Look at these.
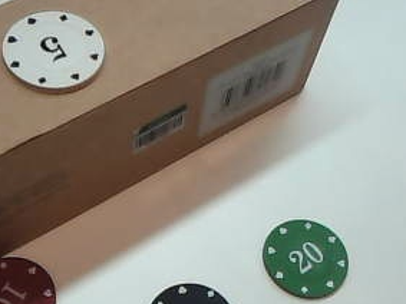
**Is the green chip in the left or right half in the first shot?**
Right

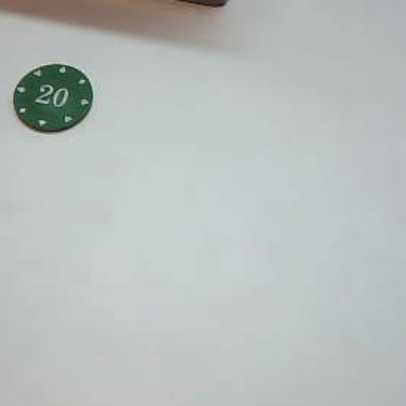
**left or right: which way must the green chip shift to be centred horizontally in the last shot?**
Right

